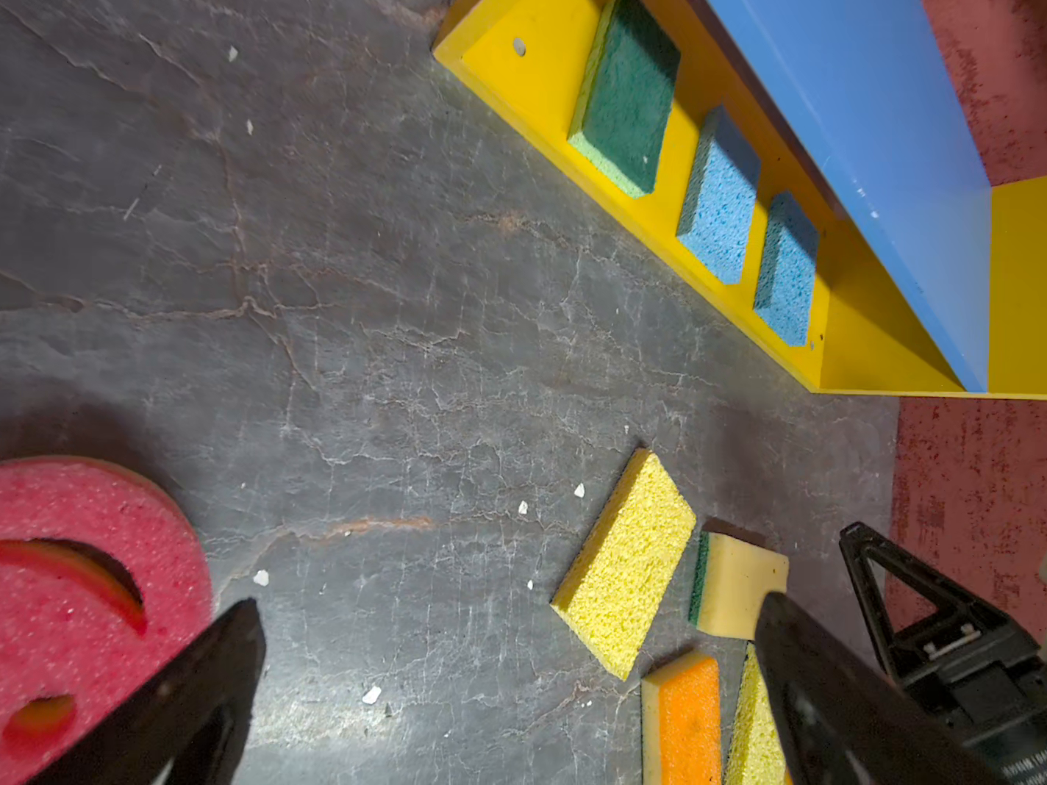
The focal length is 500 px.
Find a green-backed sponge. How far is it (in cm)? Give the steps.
Position in the image: (630, 70)
Edge pixels: (608, 176), (644, 6)
Apparent span = sqrt((644 - 608)^2 + (176 - 6)^2) = 174 px
Actual span: about 11.8 cm
Depth = focal length * actual span / apparent span = 500 * 11.8 / 174 = 33.9 cm
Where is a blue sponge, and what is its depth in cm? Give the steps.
Position in the image: (714, 228)
Edge pixels: (707, 268), (732, 123)
Apparent span = sqrt((732 - 707)^2 + (268 - 123)^2) = 147 px
Actual span: about 12.3 cm
Depth = focal length * actual span / apparent span = 500 * 12.3 / 147 = 41.8 cm
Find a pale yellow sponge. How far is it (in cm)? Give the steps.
Position in the image: (606, 603)
Edge pixels: (586, 645), (674, 486)
Apparent span = sqrt((674 - 586)^2 + (645 - 486)^2) = 182 px
Actual span: about 11.9 cm
Depth = focal length * actual span / apparent span = 500 * 11.9 / 182 = 32.7 cm
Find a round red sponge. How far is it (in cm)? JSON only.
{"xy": [12, 593], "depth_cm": 13.9}
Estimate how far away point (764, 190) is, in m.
0.479
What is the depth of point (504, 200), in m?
0.302
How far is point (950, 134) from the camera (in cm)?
39.0
